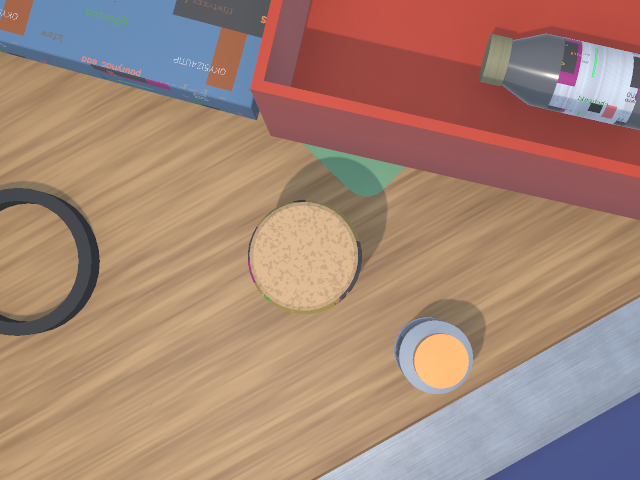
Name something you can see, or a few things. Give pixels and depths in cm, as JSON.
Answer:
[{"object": "bottle", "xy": [433, 355], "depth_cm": 60.1}]

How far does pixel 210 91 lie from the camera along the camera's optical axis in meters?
0.653

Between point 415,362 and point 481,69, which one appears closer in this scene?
point 415,362

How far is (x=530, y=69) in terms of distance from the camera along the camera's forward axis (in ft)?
2.155

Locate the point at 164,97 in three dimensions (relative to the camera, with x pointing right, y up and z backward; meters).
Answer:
(-0.101, 0.092, -0.705)

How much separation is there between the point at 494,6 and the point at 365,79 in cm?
9.5

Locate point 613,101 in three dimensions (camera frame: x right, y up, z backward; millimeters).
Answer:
(177, 83, -656)

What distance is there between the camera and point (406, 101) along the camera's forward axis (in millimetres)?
699

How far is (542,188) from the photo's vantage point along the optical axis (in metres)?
0.651

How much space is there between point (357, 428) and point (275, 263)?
0.583 feet

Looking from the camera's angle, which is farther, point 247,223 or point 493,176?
point 247,223

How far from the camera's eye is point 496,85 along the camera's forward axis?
698 mm

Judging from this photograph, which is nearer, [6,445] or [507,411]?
[6,445]

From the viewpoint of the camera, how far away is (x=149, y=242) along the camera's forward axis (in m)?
0.702

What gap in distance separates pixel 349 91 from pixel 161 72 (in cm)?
12.3

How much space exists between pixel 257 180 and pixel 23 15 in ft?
0.574

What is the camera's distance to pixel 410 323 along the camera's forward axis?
682mm

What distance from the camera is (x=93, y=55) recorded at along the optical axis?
0.655 meters
